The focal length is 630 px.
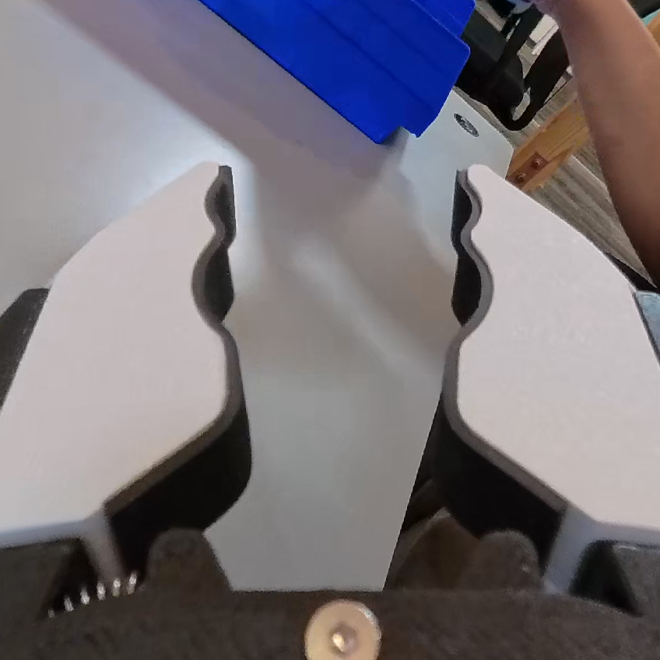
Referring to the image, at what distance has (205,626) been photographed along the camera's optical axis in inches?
2.23

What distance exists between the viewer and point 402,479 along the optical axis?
0.895 feet

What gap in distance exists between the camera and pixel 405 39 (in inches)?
15.71

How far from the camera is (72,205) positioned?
0.808 feet

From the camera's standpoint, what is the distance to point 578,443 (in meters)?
0.07

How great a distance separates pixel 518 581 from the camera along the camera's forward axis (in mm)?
62

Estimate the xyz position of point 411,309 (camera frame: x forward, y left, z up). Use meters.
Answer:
(0.354, -0.046, 0.016)

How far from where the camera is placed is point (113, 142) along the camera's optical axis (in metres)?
0.28

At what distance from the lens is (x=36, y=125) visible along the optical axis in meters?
0.26

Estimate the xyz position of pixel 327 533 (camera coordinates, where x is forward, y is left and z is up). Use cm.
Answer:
(23.5, 0.0, -6.6)

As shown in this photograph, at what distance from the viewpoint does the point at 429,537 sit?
276mm
